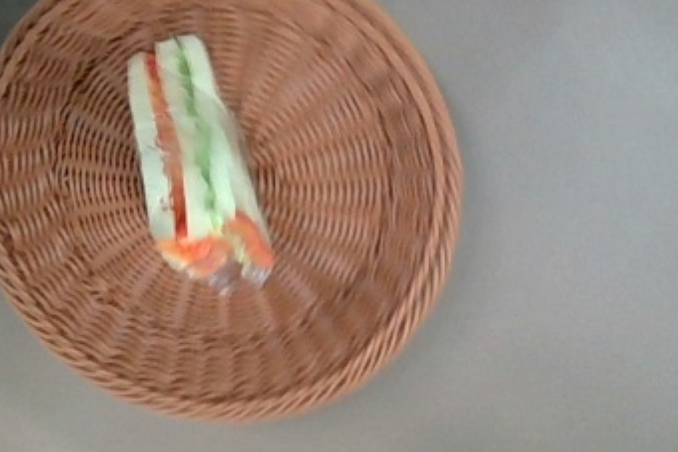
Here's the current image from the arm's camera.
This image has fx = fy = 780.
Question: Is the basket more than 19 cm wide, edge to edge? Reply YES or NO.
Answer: YES

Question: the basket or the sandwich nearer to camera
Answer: the sandwich

